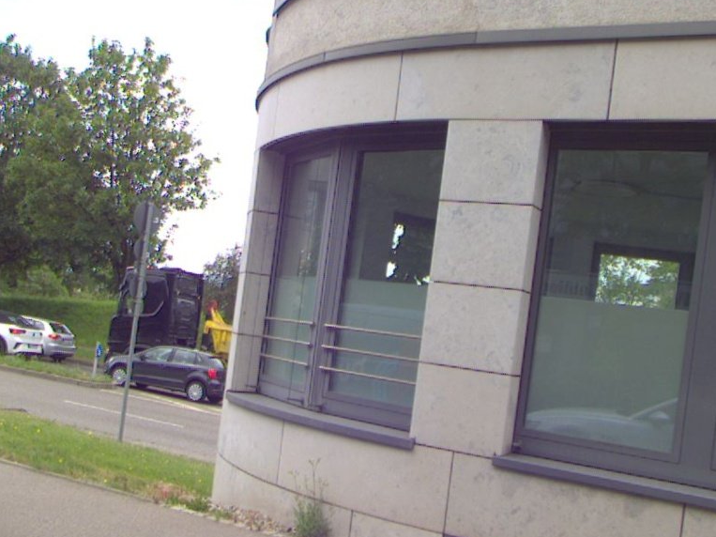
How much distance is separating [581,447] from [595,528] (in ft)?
1.59

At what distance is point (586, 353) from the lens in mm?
5732

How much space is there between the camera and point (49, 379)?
977 inches

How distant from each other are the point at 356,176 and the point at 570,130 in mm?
1614

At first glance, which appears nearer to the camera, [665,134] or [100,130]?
[665,134]

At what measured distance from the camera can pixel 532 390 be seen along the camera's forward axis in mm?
5812

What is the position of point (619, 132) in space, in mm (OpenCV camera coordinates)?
(1554, -770, 5729)

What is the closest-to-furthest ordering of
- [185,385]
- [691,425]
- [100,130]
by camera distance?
[691,425] < [185,385] < [100,130]

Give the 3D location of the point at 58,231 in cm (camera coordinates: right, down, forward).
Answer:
(-1099, -132, 3335)

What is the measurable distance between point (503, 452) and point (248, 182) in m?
3.40

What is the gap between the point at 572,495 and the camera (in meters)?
5.41

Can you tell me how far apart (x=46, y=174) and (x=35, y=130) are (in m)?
9.95

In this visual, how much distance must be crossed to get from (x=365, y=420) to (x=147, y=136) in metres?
29.0

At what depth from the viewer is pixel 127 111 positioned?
33.8 meters

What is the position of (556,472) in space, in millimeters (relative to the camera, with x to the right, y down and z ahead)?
(1142, 1147, 5424)

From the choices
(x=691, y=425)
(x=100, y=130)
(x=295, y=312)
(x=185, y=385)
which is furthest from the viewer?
(x=100, y=130)

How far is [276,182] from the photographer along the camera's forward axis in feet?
25.4

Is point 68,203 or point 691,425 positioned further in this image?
point 68,203

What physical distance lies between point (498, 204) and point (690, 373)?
1.46 metres

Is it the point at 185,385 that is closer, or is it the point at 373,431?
the point at 373,431

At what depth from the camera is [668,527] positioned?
517 centimetres

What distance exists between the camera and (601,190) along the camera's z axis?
8519 millimetres

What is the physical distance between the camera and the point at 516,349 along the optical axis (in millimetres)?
5665
